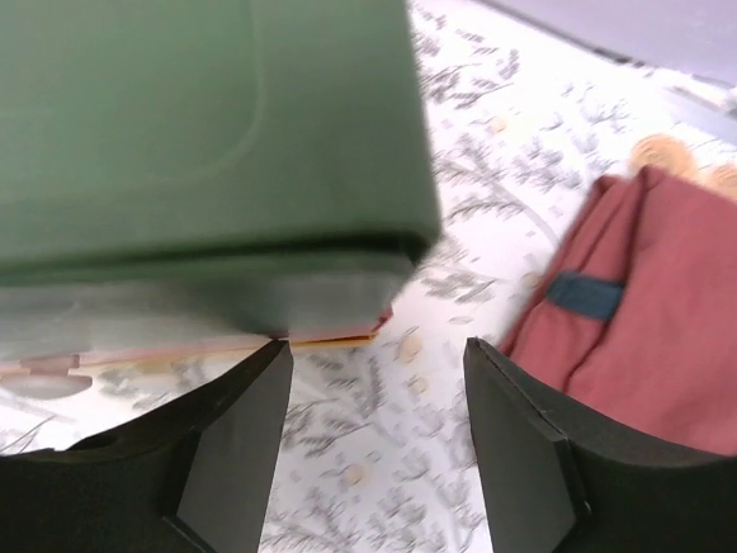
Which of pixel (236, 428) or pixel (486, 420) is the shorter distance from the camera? pixel (236, 428)
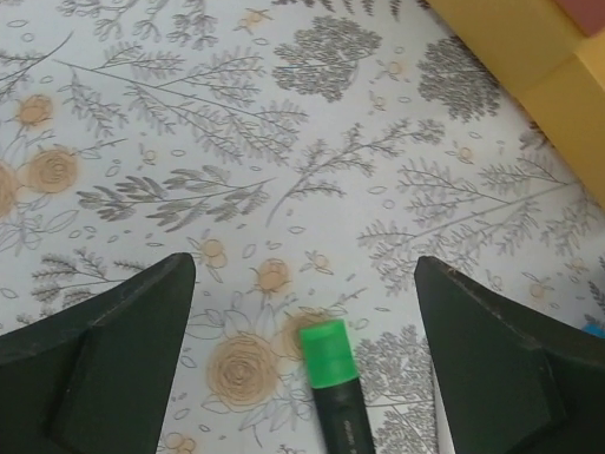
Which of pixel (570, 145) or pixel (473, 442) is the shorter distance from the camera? pixel (473, 442)
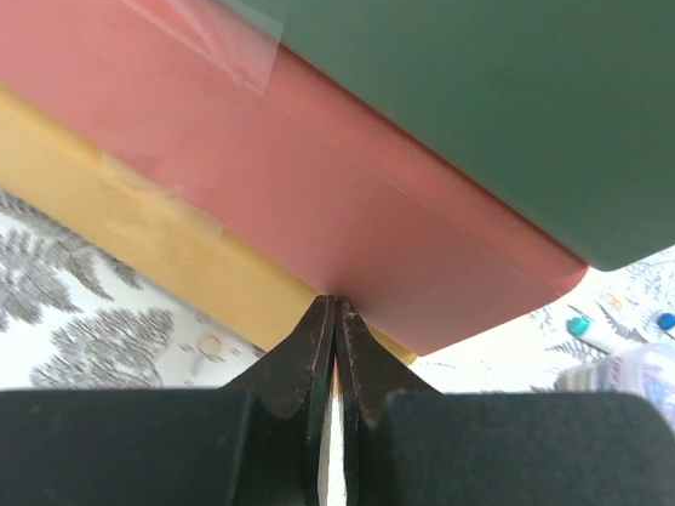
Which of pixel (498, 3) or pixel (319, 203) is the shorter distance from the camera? pixel (498, 3)
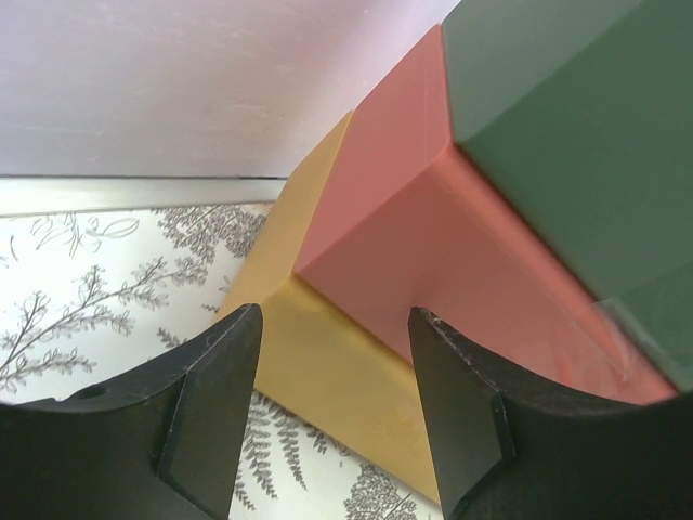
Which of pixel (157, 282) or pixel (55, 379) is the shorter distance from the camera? pixel (55, 379)
